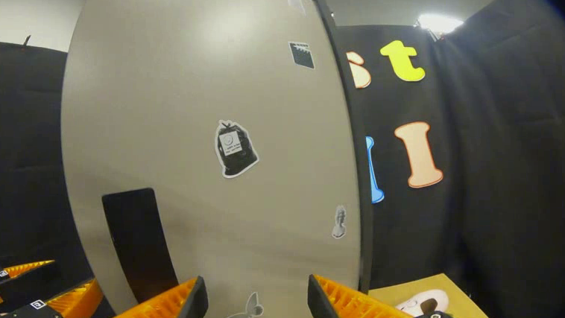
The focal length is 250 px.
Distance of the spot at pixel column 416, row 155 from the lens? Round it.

89 cm.

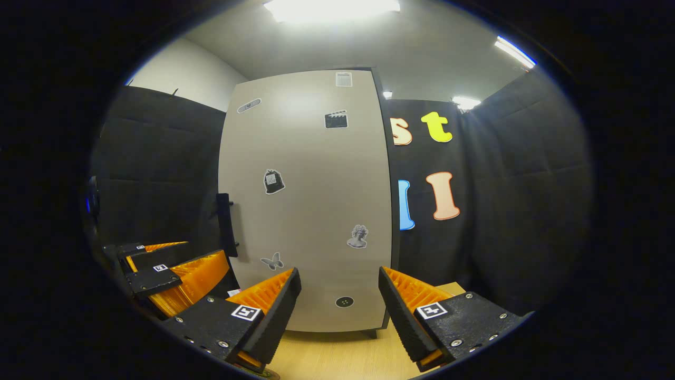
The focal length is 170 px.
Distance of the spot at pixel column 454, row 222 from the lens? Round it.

79 cm.

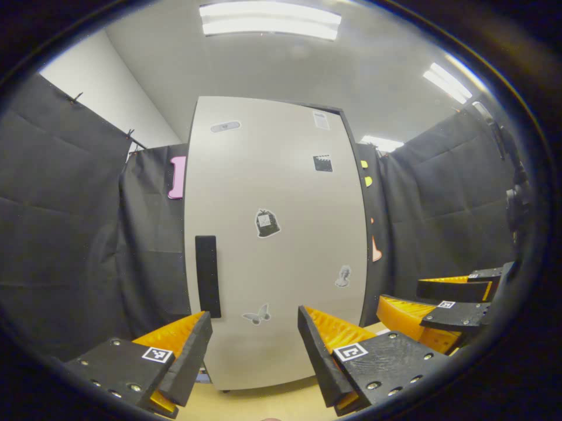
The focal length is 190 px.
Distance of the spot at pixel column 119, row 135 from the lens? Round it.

84 cm.

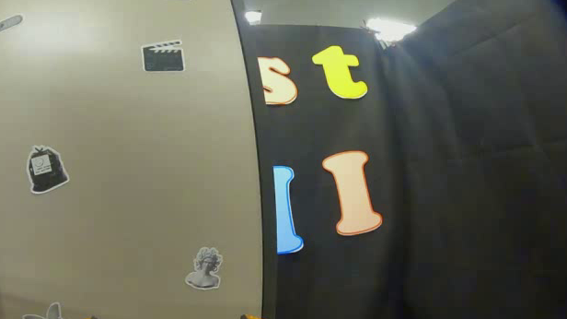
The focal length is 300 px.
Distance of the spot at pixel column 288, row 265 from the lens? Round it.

87 cm.

